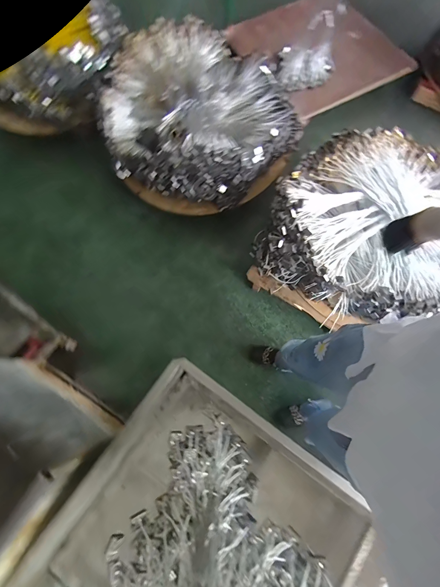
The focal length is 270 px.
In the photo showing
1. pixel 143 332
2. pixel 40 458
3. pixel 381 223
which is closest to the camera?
pixel 40 458

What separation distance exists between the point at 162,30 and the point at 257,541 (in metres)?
2.150

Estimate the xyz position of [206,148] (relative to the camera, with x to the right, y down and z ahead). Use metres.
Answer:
(-0.056, -0.625, 1.178)

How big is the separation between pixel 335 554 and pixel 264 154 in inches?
61.48

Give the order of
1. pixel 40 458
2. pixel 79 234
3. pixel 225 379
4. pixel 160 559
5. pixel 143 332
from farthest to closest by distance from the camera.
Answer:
pixel 79 234
pixel 143 332
pixel 225 379
pixel 40 458
pixel 160 559

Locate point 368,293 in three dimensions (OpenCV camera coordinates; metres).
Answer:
(0.578, -0.001, 1.060)

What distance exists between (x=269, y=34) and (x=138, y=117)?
1143mm

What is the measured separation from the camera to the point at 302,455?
73.7 centimetres

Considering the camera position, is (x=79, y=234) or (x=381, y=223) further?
(x=79, y=234)

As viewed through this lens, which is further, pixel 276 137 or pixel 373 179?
pixel 276 137

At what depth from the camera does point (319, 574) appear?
0.541m

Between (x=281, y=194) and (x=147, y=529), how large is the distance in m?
1.132

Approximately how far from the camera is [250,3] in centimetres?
164.2

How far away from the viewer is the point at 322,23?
53.58 inches

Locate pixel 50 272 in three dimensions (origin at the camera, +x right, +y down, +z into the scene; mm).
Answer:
(-980, -119, 1573)

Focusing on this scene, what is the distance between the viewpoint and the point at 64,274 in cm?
157.8

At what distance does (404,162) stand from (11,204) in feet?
7.289

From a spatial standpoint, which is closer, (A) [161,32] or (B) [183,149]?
(B) [183,149]

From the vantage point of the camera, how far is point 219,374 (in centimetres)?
135.2

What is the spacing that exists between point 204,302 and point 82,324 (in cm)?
65.7

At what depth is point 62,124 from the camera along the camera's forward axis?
1.757m

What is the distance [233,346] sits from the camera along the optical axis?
138.4 cm

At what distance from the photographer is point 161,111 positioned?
1.426 meters
